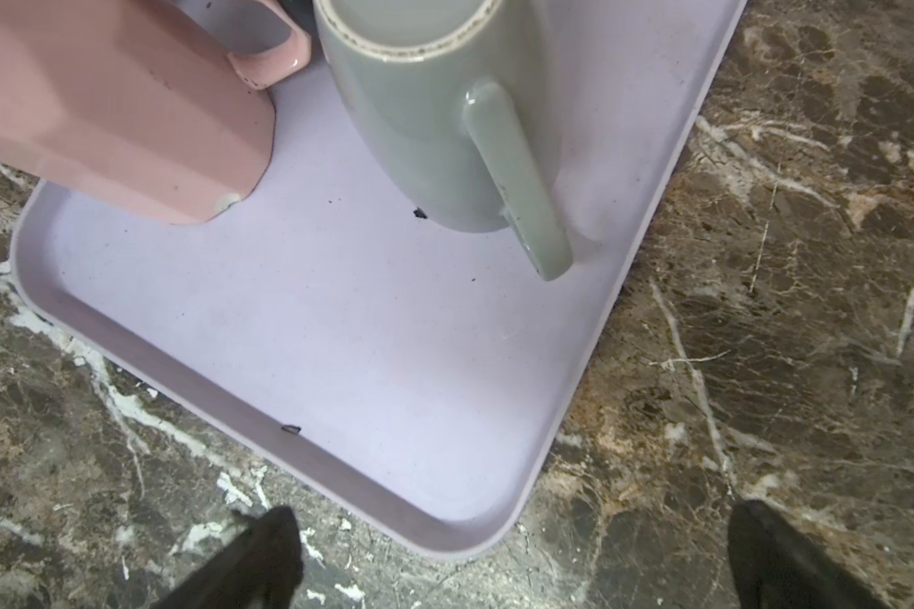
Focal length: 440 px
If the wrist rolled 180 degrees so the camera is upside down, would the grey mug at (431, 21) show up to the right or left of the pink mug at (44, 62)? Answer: Left
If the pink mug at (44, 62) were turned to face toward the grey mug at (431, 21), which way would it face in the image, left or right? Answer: Right
